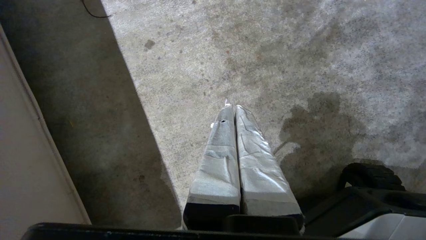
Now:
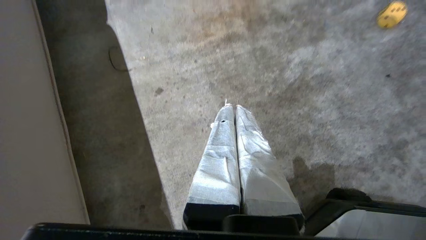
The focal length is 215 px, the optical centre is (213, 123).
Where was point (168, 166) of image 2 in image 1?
[166, 135]
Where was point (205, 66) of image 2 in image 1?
[207, 9]
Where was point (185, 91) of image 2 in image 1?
[182, 44]
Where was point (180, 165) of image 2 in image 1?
[180, 134]
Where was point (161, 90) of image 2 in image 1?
[152, 43]
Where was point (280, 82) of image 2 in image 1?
[304, 30]
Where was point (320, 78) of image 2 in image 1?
[359, 24]
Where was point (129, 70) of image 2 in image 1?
[109, 15]
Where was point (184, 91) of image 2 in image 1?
[180, 44]
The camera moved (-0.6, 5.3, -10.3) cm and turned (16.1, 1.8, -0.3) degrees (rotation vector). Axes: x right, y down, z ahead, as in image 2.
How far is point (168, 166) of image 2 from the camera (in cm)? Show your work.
In image 1: (166, 135)
Lens distortion: small
Corrected for the turn = (166, 135) rotated by (-16.1, -1.8, 0.3) degrees = (156, 198)
Parallax in y = 198 - 166 = 32 px
Pixels from centre = 198 - 123 = 75 px
Depth = (focal length * move down - pixels from centre * move ahead) / parallax = (215 * 5.3 - 75 * (-10.3)) / 32 = (1139.5 - (-772.5)) / 32 = 1912 / 32 = 59.8 cm
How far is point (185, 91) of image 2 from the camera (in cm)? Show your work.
In image 1: (182, 44)
Lens distortion: small
Corrected for the turn = (182, 44) rotated by (-16.1, -1.8, 0.3) degrees = (177, 107)
Parallax in y = 107 - 91 = 16 px
Pixels from centre = 107 - 123 = -16 px
Depth = (focal length * move down - pixels from centre * move ahead) / parallax = (215 * 5.3 - (-16) * (-10.3)) / 16 = (1139.5 - 164.8) / 16 = 974.7 / 16 = 60.9 cm
